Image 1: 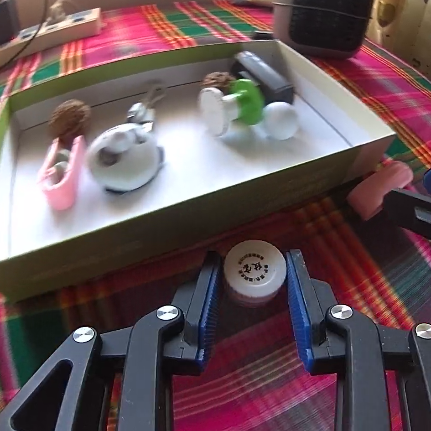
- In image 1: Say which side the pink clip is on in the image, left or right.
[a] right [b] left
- b
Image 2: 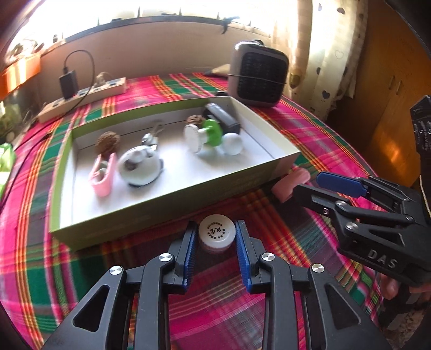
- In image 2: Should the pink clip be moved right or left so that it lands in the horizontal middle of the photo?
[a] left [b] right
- b
